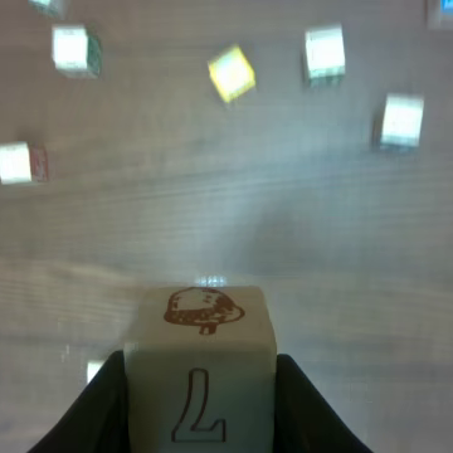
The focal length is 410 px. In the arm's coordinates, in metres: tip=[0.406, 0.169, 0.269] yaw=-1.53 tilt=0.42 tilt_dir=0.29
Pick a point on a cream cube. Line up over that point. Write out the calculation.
Cream cube: at (200, 350)
Spot straight below the gripper: (214, 374)
Gap right in the picture ~ -0.001 m
Gap up in the picture ~ 0.010 m
Picture right, in the arm's axes = (cos(yaw), sin(yaw)) = (cos(-1.53), sin(-1.53)) = (0.041, -0.999)
Picture up, in the arm's axes = (-sin(yaw), cos(yaw)) = (0.999, 0.041)
Move = gap right * picture right + gap up * picture up = -0.001 * (0.041, -0.999) + 0.010 * (0.999, 0.041) = (0.010, 0.001) m
New position = tip + move = (0.406, 0.169) + (0.010, 0.001) = (0.416, 0.170) m
Length of the move = sqrt(0.010**2 + 0.001**2) = 0.010 m
Lined up before moving (within 0.02 m)? 0.010 < 0.02, so yes
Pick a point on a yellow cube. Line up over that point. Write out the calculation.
Yellow cube: at (232, 69)
Spot straight below the gripper: (214, 374)
Gap right in the picture ~ -0.015 m (measured parallel to the ground, though from here the point appears right of the landing spot)
Gap up in the picture ~ 0.158 m
Picture right, in the arm's axes = (cos(yaw), sin(yaw)) = (cos(-1.53), sin(-1.53)) = (0.041, -0.999)
Picture up, in the arm's axes = (-sin(yaw), cos(yaw)) = (0.999, 0.041)
Move = gap right * picture right + gap up * picture up = -0.015 * (0.041, -0.999) + 0.158 * (0.999, 0.041) = (0.157, 0.021) m
New position = tip + move = (0.406, 0.169) + (0.157, 0.021) = (0.563, 0.190) m
Length of the move = sqrt(0.157**2 + 0.021**2) = 0.158 m
Lined up before moving (within 0.02 m)? 0.158 >= 0.02, so no
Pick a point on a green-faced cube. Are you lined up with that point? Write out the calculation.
Green-faced cube: at (77, 45)
Spot straight below the gripper: (214, 374)
Gap right in the picture ~ -0.153 m
Gap up in the picture ~ 0.185 m
Picture right, in the arm's axes = (cos(yaw), sin(yaw)) = (cos(-1.53), sin(-1.53)) = (0.041, -0.999)
Picture up, in the arm's axes = (-sin(yaw), cos(yaw)) = (0.999, 0.041)
Move = gap right * picture right + gap up * picture up = -0.153 * (0.041, -0.999) + 0.185 * (0.999, 0.041) = (0.179, 0.160) m
New position = tip + move = (0.406, 0.169) + (0.179, 0.160) = (0.585, 0.329) m
Length of the move = sqrt(0.179**2 + 0.160**2) = 0.240 m
Lined up (within 0.02 m)? 0.240 >= 0.02, so no
